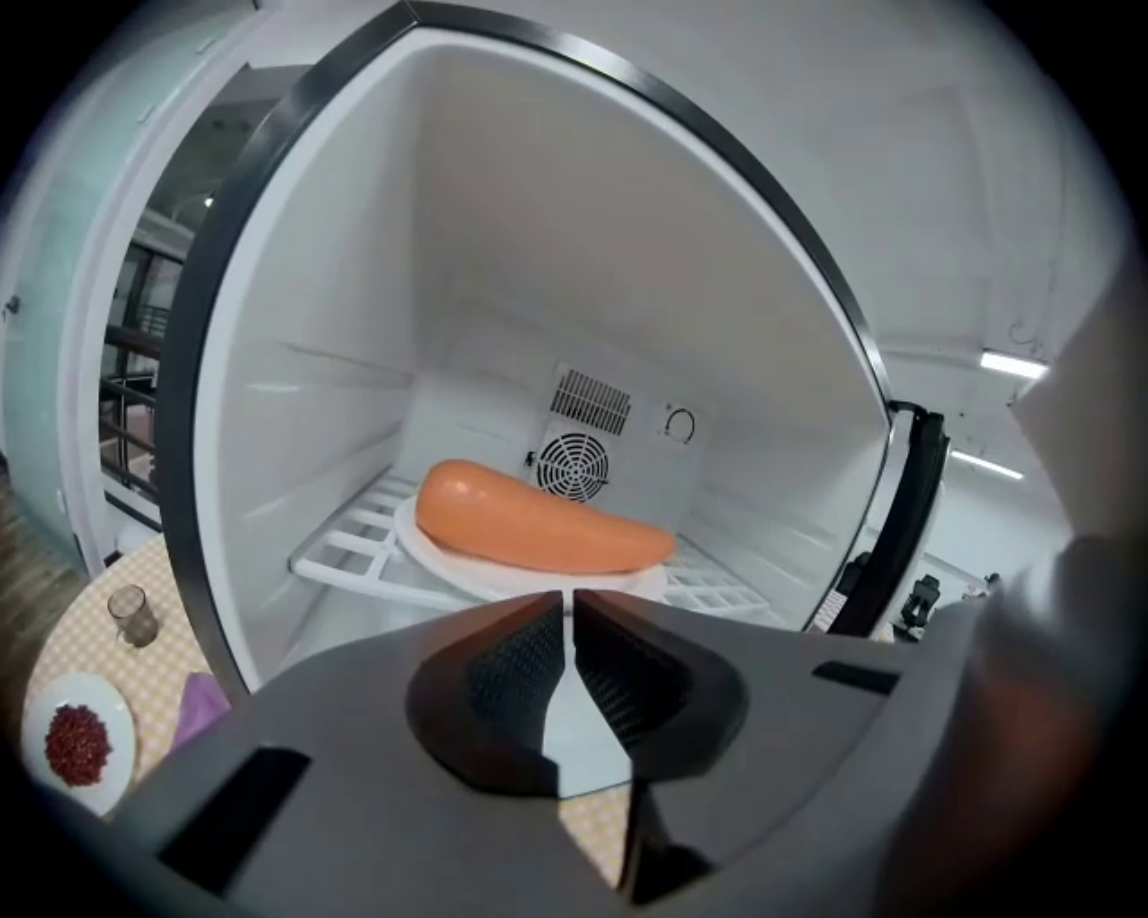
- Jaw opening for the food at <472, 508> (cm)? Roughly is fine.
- About 4 centimeters, judging by the image.
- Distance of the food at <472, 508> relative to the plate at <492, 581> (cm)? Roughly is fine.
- 4 centimeters
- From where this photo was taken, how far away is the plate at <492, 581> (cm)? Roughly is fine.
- Maybe 13 centimeters.
